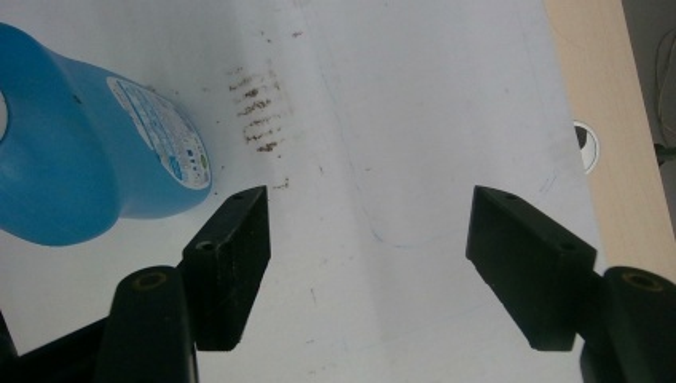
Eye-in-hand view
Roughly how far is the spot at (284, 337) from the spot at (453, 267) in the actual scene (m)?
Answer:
0.158
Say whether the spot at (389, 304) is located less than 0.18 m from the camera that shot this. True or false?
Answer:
false
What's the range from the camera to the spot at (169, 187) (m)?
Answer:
0.198
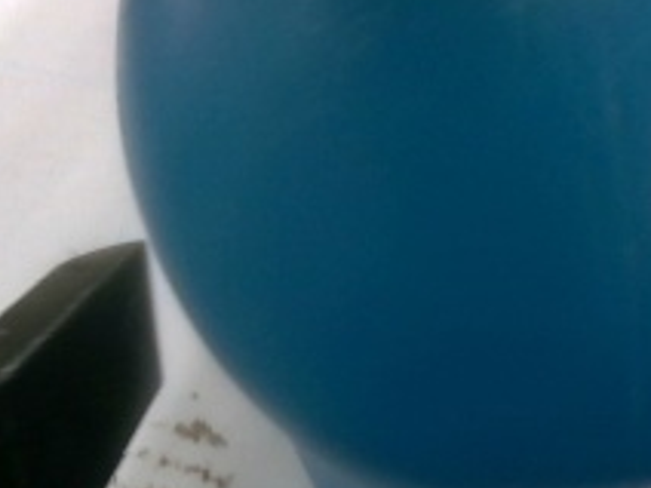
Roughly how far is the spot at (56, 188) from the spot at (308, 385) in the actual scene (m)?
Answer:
0.210
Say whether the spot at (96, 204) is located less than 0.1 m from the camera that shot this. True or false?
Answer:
false
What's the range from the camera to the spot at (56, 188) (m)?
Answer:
0.257
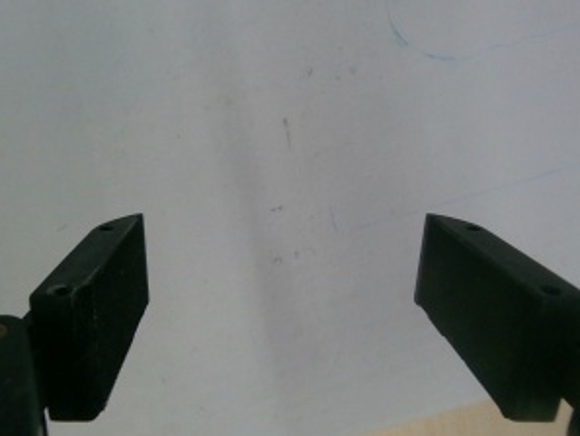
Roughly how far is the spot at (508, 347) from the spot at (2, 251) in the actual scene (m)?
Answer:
0.223
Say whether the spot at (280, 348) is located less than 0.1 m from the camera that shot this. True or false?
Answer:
false
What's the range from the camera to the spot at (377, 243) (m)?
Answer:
0.235
